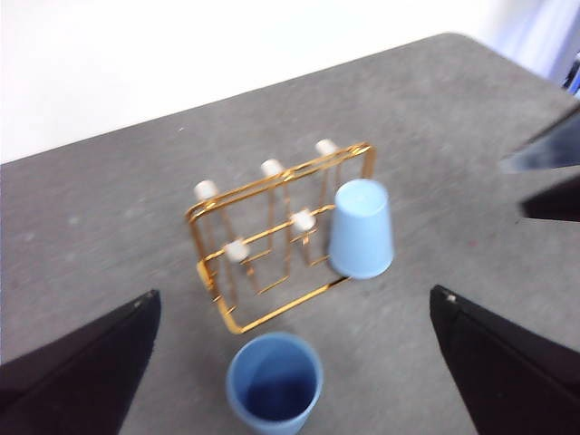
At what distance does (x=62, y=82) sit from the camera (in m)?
0.67

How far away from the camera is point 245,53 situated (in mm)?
793

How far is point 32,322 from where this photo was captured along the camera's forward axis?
524 millimetres

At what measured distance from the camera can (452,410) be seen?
45.2 centimetres

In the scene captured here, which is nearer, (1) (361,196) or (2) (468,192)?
(1) (361,196)

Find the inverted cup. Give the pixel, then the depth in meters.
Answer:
[361, 228], 0.468 meters

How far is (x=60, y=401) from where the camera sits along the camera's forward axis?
0.274ft

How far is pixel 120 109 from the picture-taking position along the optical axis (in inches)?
29.46

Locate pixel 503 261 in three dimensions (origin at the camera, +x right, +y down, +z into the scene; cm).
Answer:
(29.0, 6.1, 58.0)

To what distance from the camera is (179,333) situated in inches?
20.25

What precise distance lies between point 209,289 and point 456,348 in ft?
1.54

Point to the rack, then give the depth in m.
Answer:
(272, 227), 0.618 m

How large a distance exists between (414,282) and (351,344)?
129 millimetres

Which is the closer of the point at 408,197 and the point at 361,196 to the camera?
the point at 361,196

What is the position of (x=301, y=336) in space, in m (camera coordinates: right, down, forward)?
(0.006, 0.147, 0.510)

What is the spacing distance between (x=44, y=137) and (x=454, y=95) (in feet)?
2.54

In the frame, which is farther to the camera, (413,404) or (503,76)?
(503,76)

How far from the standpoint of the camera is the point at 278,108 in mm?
817

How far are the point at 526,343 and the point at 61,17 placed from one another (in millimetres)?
729

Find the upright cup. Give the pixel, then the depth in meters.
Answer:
(274,381), 0.449 meters
